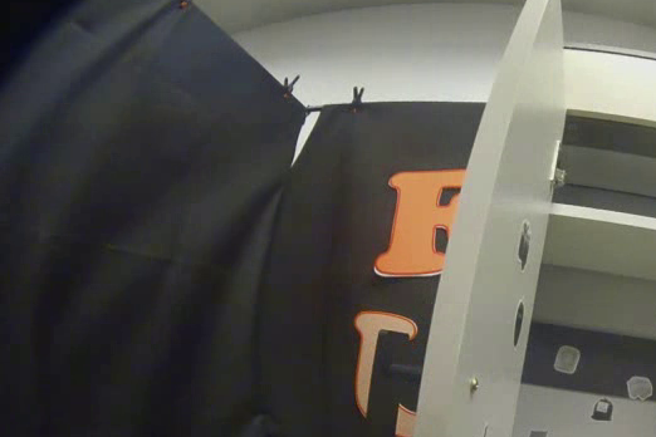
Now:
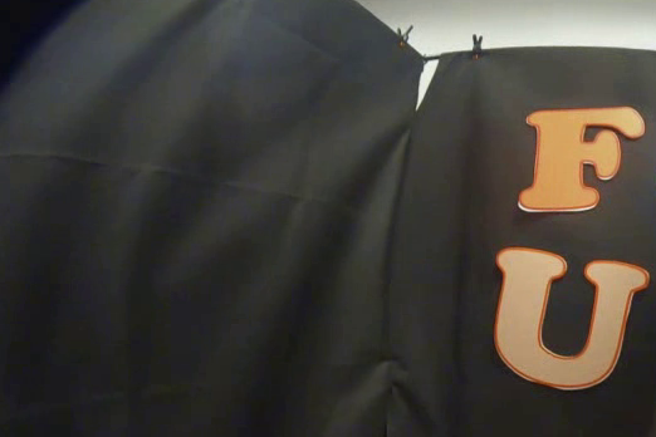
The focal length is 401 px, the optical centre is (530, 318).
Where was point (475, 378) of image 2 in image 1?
[342, 431]
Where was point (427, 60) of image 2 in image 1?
[310, 112]
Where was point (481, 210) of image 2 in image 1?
[344, 270]
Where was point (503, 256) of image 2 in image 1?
[360, 319]
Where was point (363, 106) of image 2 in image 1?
[240, 166]
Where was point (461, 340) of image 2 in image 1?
[328, 395]
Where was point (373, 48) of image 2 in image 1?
[256, 102]
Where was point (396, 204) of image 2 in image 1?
[265, 263]
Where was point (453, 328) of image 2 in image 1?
[317, 383]
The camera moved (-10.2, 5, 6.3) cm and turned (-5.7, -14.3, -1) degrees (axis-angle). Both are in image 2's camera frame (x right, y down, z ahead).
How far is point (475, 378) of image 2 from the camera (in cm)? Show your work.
Same point in image 1: (342, 431)
Lens distortion: too large to triangulate
Depth by eye ≈ 84.6 cm
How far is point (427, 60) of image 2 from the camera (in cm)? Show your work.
Same point in image 1: (310, 112)
Lens distortion: too large to triangulate
Depth by eye ≈ 92.4 cm
